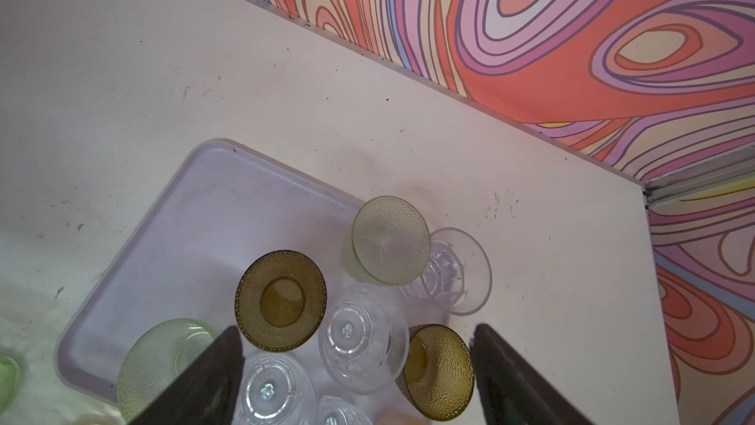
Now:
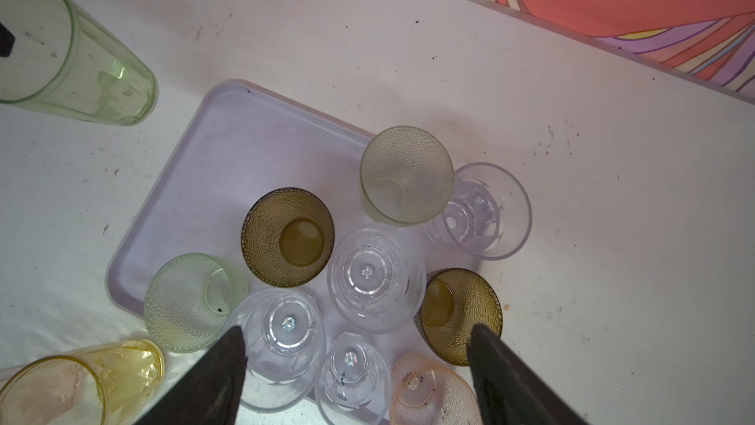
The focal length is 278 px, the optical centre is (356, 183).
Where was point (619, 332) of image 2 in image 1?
[562, 376]
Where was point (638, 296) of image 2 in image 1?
[573, 341]
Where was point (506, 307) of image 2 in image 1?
hidden
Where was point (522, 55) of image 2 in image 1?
[471, 134]
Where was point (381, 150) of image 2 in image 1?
[369, 216]
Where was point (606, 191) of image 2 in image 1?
[542, 249]
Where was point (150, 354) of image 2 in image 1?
out of view
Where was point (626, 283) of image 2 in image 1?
[564, 330]
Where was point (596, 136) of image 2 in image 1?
[531, 203]
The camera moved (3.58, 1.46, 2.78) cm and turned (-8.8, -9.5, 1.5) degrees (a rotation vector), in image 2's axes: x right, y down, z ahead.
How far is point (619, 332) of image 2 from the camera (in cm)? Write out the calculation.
Match in image 1: (562, 376)
Lens distortion: small, but non-square pixels can throw off triangulation
Depth by eye ≈ 32.6 cm
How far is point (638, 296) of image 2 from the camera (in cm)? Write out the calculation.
Match in image 1: (573, 341)
Lens distortion: small, but non-square pixels can throw off triangulation
Depth by eye ≈ 33.8 cm
